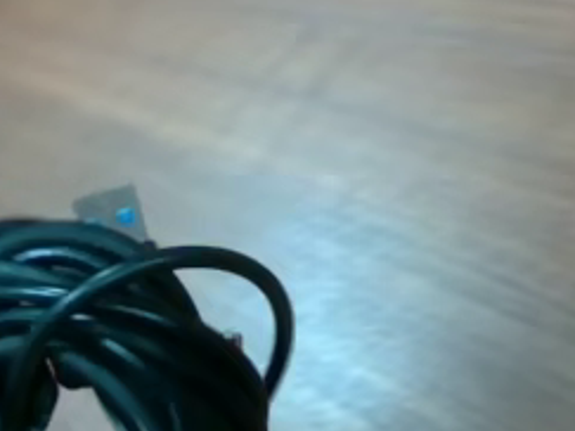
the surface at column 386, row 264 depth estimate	328 millimeters
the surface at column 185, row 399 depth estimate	123 millimeters
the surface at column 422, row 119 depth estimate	371 millimeters
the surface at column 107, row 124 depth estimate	484 millimeters
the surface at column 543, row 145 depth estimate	331 millimeters
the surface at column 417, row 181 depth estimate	349 millimeters
